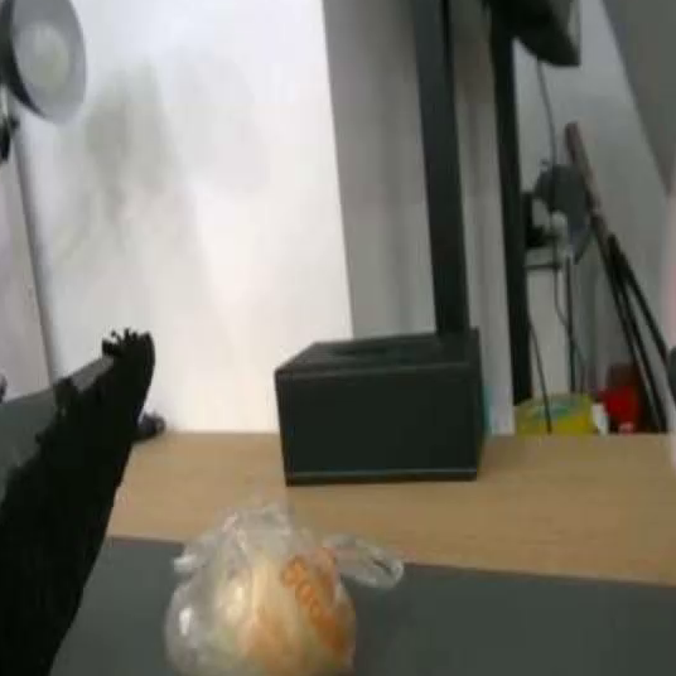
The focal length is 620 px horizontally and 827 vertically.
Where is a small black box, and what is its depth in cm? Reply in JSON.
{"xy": [386, 407], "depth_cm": 59.6}
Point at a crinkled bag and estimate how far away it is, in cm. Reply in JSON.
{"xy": [261, 618], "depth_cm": 32.7}
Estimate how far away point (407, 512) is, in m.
0.541
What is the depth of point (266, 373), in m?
0.824
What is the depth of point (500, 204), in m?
1.281
